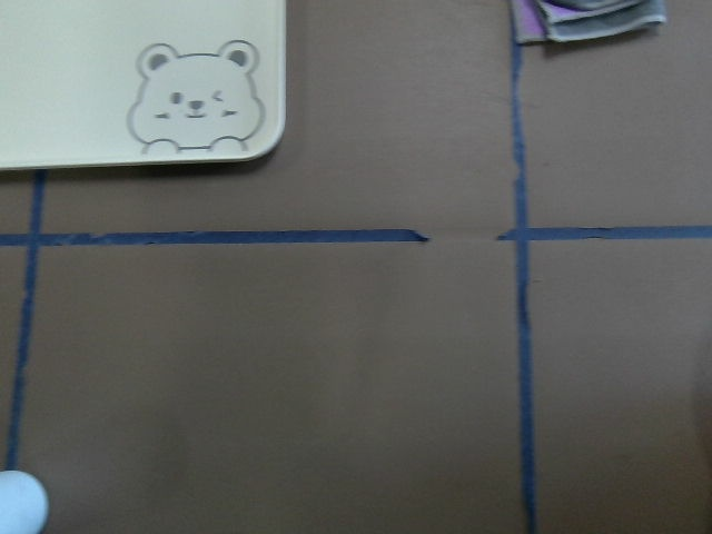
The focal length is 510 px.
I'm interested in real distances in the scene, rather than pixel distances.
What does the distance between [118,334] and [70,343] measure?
3.9cm

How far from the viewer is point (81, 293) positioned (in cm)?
41.3

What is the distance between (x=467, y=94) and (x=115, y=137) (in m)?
0.30

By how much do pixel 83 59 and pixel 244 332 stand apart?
275mm

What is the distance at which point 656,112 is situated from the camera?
0.42m

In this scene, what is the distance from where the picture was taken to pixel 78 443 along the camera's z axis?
396mm

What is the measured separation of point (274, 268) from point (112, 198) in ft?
0.48

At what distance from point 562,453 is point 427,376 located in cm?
11.5

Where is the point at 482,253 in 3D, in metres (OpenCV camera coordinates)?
(0.099, -0.010, 0.410)

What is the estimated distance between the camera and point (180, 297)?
41.0 centimetres

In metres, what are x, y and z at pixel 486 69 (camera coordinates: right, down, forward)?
(0.108, -0.164, 0.431)

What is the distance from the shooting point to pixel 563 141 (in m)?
0.42

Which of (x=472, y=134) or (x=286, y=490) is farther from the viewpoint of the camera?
(x=472, y=134)

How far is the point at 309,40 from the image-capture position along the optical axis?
44.0 cm

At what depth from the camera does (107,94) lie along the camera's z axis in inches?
17.18

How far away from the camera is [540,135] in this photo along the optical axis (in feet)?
1.39

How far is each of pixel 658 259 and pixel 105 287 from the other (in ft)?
1.45

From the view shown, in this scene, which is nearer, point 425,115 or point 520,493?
point 520,493

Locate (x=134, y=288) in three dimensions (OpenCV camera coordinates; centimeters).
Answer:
(-17.9, 1.9, 41.2)

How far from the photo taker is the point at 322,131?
1.402 ft

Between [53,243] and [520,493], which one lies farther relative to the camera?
[53,243]
